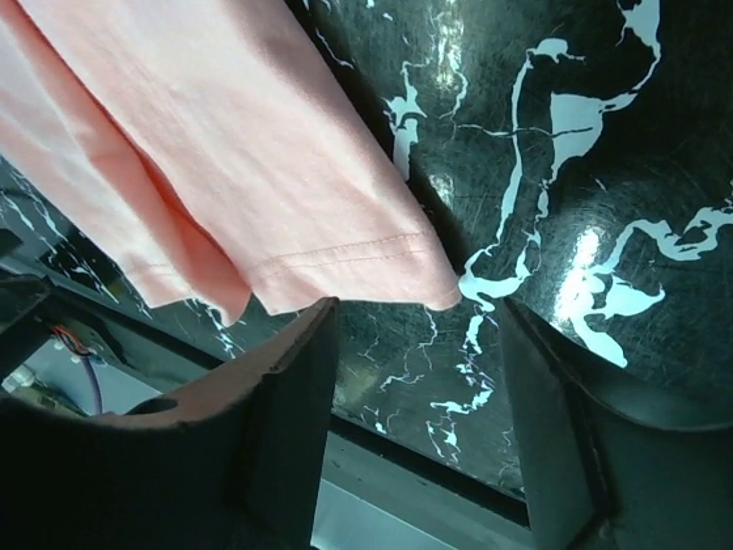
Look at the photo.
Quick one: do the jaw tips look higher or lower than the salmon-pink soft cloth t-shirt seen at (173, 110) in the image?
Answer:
In the image, the jaw tips appear lower than the salmon-pink soft cloth t-shirt seen at (173, 110).
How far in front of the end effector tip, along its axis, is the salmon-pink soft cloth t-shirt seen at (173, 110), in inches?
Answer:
2.9 in from the fingertips.
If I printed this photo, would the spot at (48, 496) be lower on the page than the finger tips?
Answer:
Yes.
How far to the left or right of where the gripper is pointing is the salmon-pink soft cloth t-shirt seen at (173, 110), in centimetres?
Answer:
It comes to 8.9 cm to the left.
